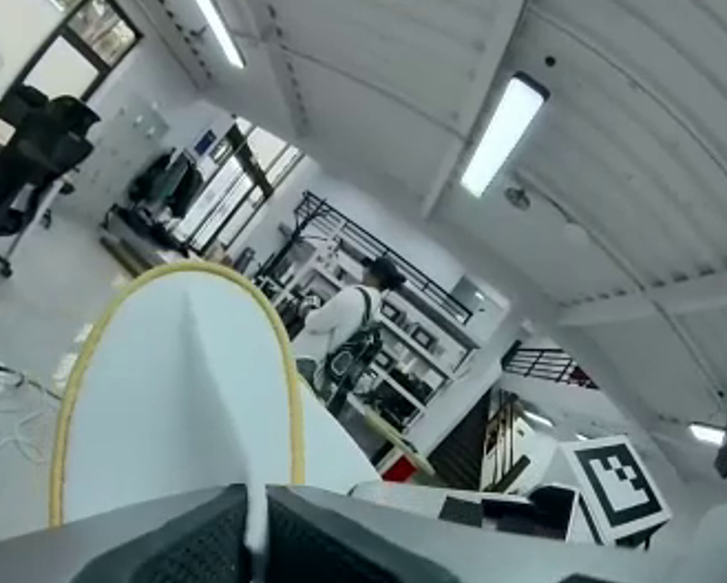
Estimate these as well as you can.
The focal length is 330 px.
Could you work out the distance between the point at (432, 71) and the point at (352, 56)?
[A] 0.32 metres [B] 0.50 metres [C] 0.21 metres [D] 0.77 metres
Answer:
[D]
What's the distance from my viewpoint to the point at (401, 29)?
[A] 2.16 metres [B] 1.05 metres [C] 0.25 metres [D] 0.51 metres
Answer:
[A]
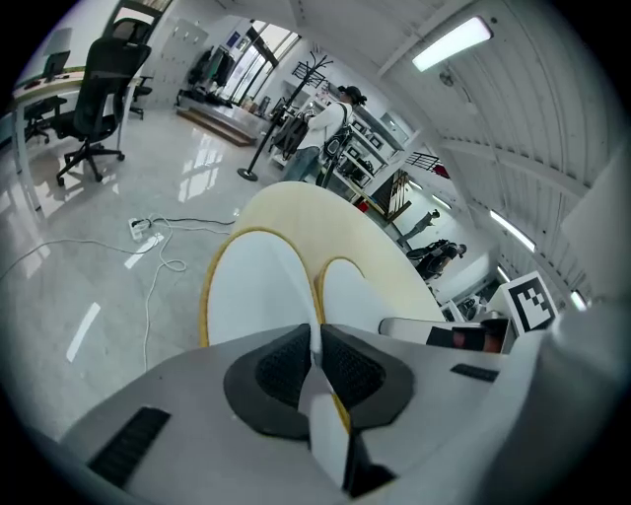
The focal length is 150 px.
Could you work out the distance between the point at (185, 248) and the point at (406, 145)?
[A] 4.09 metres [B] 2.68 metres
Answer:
[A]
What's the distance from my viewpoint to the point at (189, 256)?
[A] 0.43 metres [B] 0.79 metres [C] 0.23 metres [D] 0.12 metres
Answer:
[B]
